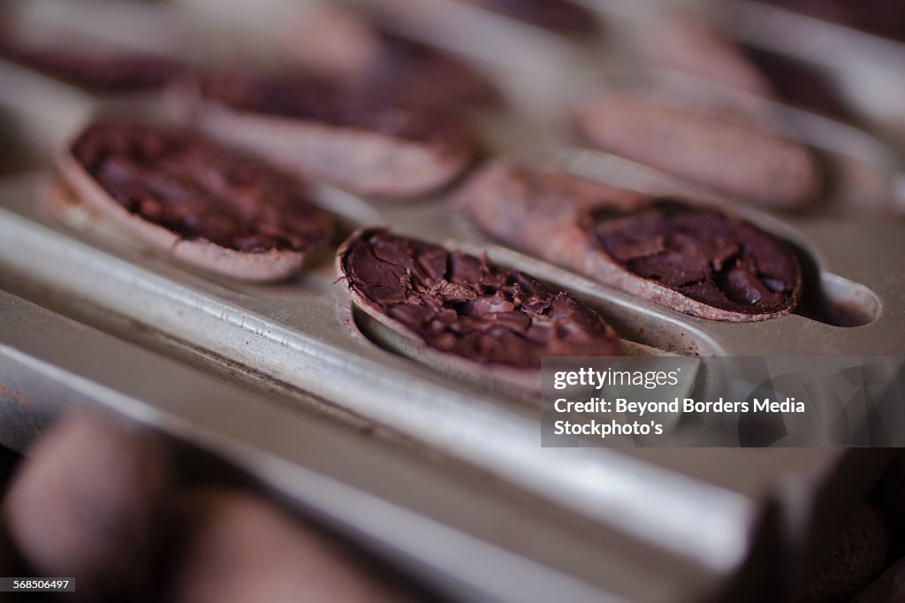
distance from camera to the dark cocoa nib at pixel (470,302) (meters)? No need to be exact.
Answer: 0.07 m
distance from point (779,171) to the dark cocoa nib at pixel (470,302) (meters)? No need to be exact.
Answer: 0.03 m
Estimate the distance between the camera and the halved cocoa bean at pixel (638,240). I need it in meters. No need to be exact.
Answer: 0.08 m
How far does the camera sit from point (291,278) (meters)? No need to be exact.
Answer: 0.08 m
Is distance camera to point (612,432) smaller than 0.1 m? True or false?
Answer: True
